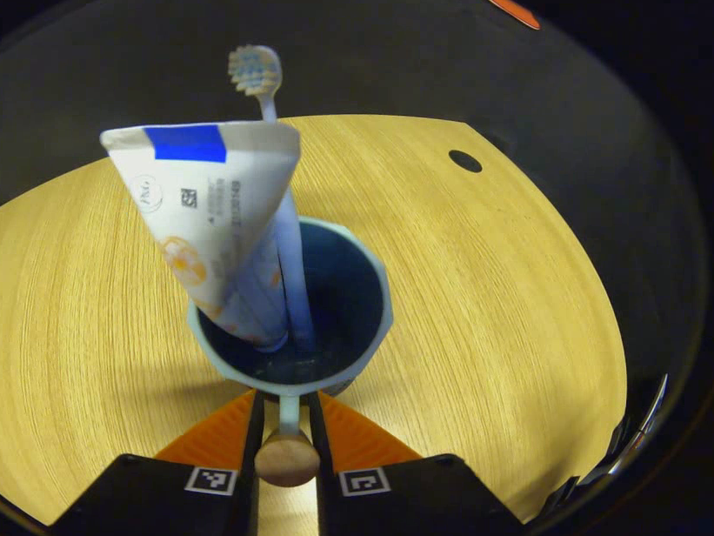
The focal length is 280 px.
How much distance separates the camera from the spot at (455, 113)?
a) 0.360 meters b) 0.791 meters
a) 0.360 meters

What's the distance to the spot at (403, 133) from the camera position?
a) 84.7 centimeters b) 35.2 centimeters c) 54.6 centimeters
b) 35.2 centimeters

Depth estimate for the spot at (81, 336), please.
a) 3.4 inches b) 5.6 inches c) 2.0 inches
b) 5.6 inches

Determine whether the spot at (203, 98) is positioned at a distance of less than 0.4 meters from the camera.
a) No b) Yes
b) Yes

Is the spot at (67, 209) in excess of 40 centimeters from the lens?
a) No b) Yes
a) No

